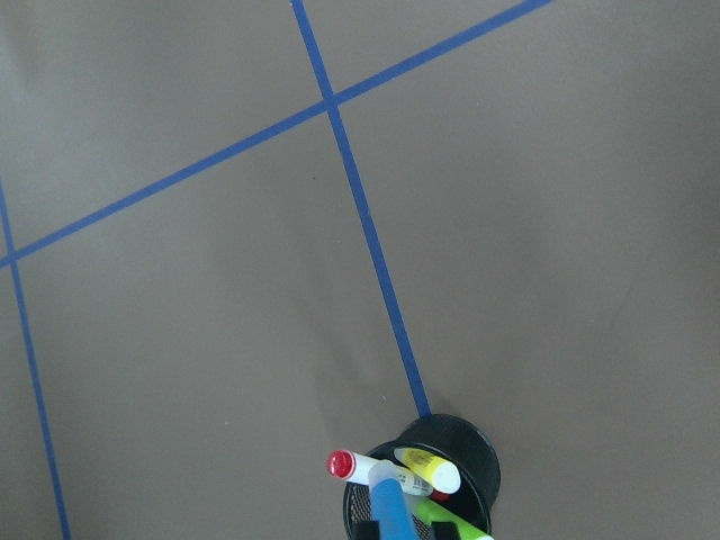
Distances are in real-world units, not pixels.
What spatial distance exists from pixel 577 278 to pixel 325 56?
27.9cm

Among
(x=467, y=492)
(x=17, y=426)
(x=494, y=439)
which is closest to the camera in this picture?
(x=467, y=492)

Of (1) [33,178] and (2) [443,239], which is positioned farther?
(1) [33,178]

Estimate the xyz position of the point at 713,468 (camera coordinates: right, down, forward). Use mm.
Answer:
(233, 132, 340)

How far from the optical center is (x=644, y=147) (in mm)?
365

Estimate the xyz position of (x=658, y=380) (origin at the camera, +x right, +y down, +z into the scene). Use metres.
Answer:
(0.204, 0.077, 0.354)

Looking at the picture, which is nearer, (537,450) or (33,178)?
(537,450)

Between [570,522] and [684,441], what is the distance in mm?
96

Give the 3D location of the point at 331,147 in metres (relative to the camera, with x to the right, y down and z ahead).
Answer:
(-0.025, -0.104, 0.447)

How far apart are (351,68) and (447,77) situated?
0.084 metres

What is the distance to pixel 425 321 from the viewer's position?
16.17 inches

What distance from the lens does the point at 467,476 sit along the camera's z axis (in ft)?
1.010

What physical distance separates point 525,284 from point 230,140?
0.293 meters

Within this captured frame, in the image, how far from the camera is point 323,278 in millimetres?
443

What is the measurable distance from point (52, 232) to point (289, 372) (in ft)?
1.033

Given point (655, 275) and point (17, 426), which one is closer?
point (655, 275)

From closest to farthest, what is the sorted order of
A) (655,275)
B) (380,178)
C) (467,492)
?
(467,492), (655,275), (380,178)

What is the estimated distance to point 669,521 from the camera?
1.138ft

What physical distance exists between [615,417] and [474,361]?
10.3cm

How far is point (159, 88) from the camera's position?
0.513 metres

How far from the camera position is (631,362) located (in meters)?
0.360

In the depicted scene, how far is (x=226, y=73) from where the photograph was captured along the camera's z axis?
1.597ft

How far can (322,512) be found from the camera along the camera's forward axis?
43.2 centimetres
